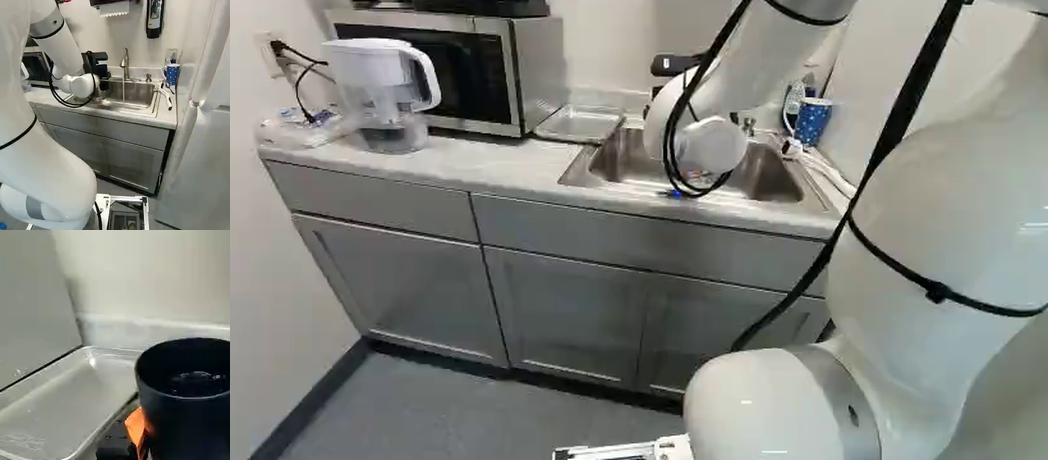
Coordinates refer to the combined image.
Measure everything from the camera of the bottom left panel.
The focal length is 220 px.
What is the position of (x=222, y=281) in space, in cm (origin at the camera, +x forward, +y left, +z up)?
(43.2, -21.6, 13.5)

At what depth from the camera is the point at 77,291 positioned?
0.658m

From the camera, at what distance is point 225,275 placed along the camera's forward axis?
42.5cm

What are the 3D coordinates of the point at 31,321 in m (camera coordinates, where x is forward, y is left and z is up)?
(0.514, 0.150, 0.042)

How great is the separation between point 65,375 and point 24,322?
0.450 ft

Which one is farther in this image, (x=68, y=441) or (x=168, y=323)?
(x=168, y=323)

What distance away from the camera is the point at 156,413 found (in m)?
0.103

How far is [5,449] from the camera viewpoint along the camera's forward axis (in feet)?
1.165

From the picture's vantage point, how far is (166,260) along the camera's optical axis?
488 millimetres

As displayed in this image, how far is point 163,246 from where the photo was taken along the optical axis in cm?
48.1

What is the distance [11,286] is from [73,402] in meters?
0.228

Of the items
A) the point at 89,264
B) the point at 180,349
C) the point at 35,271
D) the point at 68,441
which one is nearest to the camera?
the point at 180,349

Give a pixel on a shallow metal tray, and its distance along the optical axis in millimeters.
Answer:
[64, 405], 453 millimeters

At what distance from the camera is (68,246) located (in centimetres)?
61.7

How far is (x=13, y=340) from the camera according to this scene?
48.8 cm

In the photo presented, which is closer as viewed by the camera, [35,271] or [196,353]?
[196,353]

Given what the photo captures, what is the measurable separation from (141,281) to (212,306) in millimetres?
174

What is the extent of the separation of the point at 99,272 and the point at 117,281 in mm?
51
